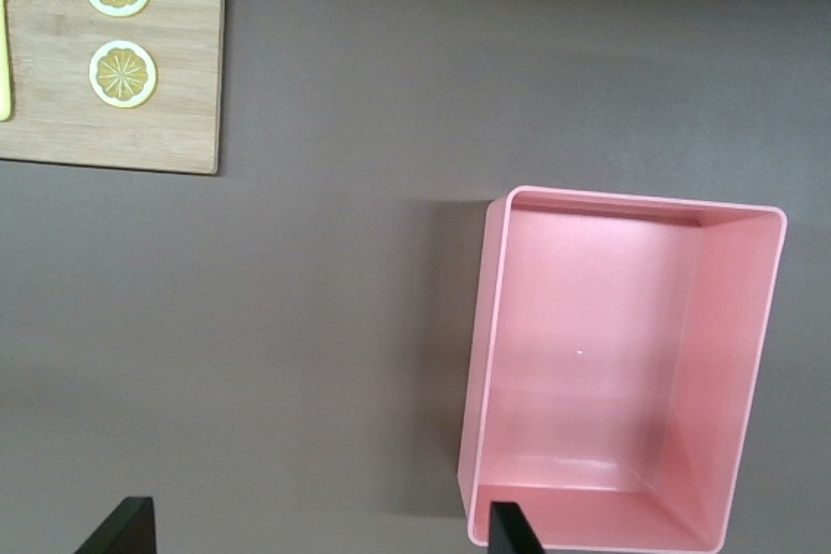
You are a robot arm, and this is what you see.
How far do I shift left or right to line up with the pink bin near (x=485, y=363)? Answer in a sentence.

The left/right displacement of the pink bin near (x=485, y=363) relative to the tool tip is 0.121 m right.

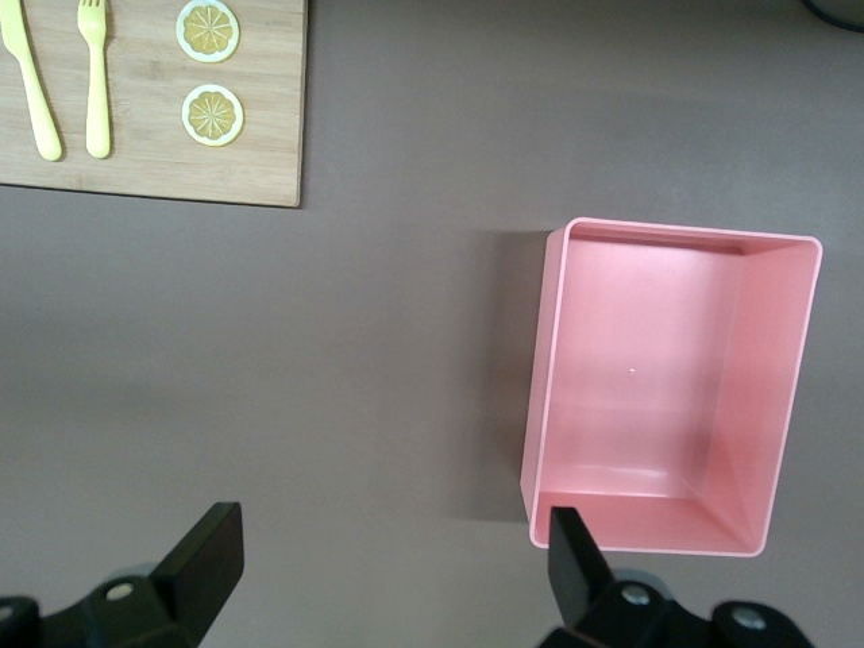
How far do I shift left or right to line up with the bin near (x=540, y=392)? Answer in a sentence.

The left/right displacement of the bin near (x=540, y=392) relative to the tool tip is 0.121 m right.

